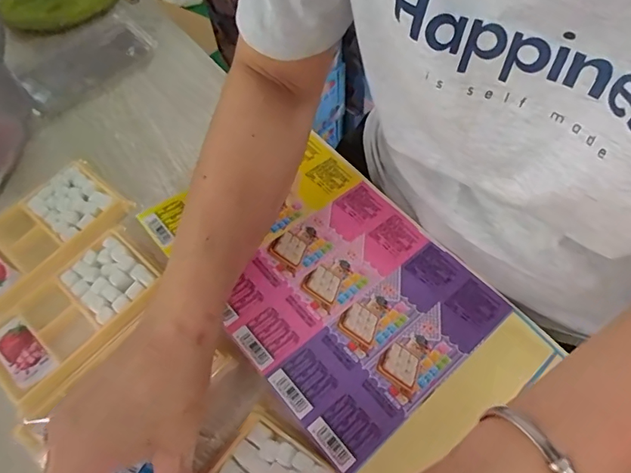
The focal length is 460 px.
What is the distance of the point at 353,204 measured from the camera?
387mm

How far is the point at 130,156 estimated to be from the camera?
0.42 meters

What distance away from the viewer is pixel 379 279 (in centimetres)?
34.9

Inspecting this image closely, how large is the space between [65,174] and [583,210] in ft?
1.31

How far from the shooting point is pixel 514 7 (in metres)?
0.20

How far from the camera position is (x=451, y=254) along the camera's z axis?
14.23 inches

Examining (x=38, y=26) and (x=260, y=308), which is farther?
(x=38, y=26)

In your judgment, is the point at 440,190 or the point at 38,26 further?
the point at 38,26

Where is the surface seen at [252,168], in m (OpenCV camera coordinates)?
(-0.042, -0.045, 0.305)

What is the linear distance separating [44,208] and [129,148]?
9.0 cm

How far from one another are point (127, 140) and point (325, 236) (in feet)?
0.71

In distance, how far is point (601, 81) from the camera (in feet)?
0.63

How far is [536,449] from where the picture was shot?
0.660 feet

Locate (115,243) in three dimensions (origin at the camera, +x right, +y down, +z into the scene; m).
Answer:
(-0.161, 0.006, 0.370)

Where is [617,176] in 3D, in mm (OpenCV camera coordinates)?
(126, -25, 189)

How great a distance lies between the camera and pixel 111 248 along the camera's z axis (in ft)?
1.21

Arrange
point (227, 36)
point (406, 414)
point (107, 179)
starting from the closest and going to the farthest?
point (406, 414), point (107, 179), point (227, 36)

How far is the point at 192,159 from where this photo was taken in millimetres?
428

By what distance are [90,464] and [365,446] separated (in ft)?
0.51

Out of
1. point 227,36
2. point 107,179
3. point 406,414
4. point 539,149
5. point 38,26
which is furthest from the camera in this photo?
point 227,36

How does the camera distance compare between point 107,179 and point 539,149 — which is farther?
point 107,179

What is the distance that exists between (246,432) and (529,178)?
23.2cm

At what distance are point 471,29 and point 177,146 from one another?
0.30 m
